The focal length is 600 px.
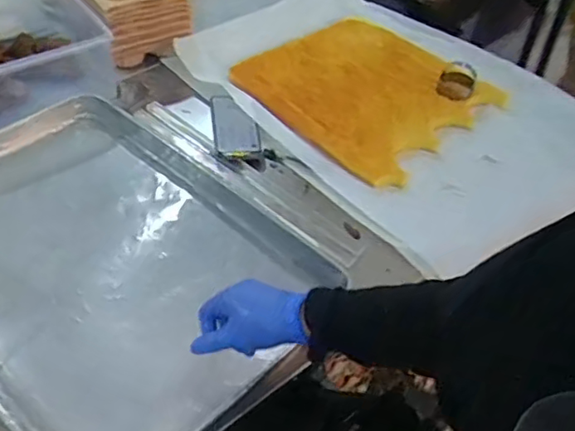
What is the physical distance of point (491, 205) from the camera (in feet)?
3.00

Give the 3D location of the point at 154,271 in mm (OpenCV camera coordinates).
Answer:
(-174, 73, 791)

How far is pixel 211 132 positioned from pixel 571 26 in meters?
1.51

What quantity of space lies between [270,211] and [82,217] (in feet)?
0.90

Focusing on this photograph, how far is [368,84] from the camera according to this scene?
41.34 inches

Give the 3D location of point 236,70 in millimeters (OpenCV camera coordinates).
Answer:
(-88, -253, 1055)

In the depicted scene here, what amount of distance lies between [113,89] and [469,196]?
24.40 inches

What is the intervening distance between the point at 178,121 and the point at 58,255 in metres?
0.32

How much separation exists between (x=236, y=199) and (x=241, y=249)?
0.09 meters

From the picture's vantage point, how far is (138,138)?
96.7 centimetres

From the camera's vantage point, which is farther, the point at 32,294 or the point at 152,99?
the point at 152,99

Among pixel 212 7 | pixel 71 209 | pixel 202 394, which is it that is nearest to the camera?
pixel 202 394

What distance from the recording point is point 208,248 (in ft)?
2.70

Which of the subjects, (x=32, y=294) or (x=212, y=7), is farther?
(x=212, y=7)

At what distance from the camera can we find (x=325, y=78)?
1.04 metres

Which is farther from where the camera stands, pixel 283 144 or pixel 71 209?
pixel 283 144

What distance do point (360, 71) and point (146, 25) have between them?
391 mm

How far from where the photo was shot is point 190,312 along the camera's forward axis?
0.76m

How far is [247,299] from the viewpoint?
23.06 inches

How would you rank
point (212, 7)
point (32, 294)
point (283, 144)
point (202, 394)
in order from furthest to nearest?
point (212, 7)
point (283, 144)
point (32, 294)
point (202, 394)

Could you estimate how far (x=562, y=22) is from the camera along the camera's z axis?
1930 mm

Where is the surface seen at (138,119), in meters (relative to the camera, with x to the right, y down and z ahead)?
(-0.247, -0.159, 1.004)

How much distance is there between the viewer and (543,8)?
6.175ft
